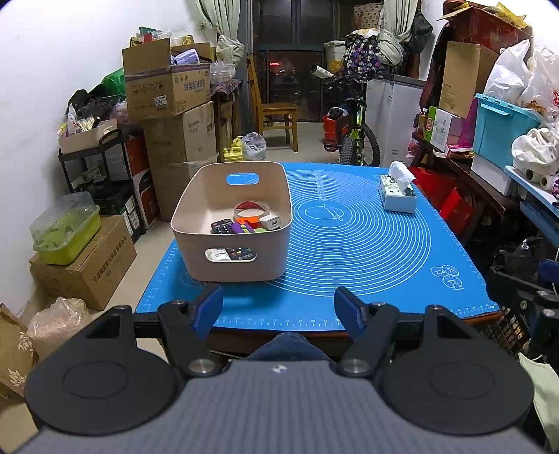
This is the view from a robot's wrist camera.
**Where along the depth axis is the point at <383, 101>, counting from the camera in feet?**
Around 5.5 feet.

**please estimate depth for the point at <74, 134>
Answer in feet.**
It's 2.8 feet away.

**So is the point at <232, 441> further from the camera than 0.2 feet, would you say? True or false?**
False.

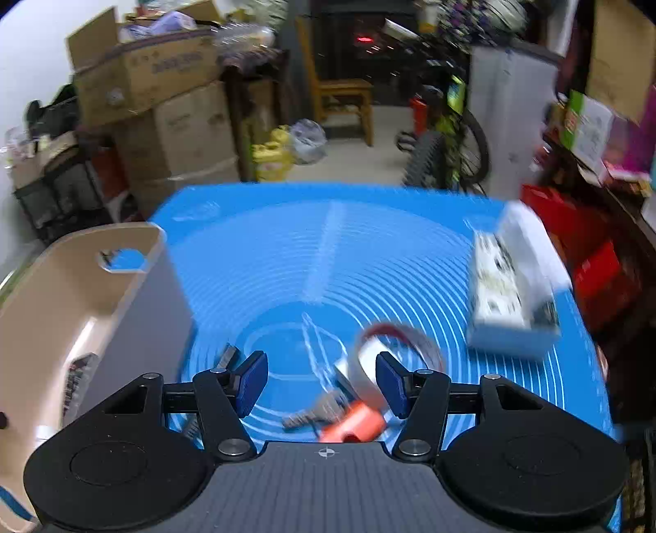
**Where along the depth axis is the point at <372, 257>, counting from the camera in feet?**
Around 1.3 feet.

**please estimate depth for the point at <391, 133>
Answer in feet.**
It's 6.9 feet away.

**So is the point at <173, 164> further from the camera than 5.5 feet, would you say? True or false?**
False.

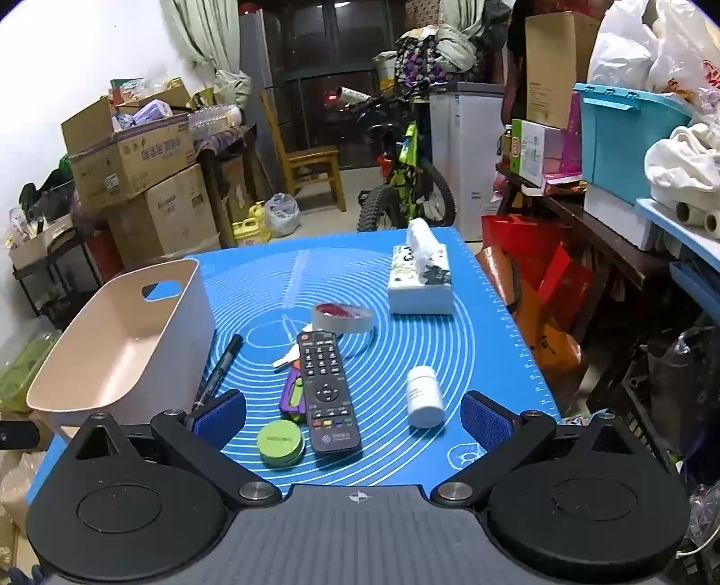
**Where along the depth axis is the point at <546, 116>, counting from the camera in feet?**
Around 2.8 feet.

**please estimate depth for the point at <389, 228>
Answer in feet.**
It's 3.3 feet away.

**So is the point at <369, 319> further from the camera than 2.1 feet, would you say? True or false?**
False.

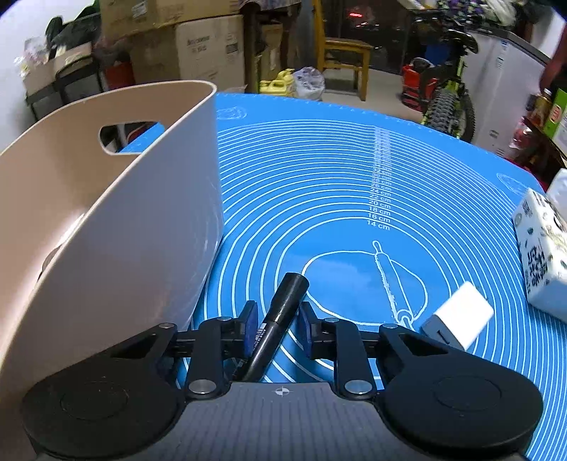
**Where along the depth axis is the point at <256, 73>, counting from the camera in feet?**
Around 3.5 feet.

**please estimate depth for the point at <308, 125>
Answer in feet.**
It's 1.1 feet away.

**So is the point at <156, 110> further from the camera than 0.88 feet, would you say? True or false?**
False.

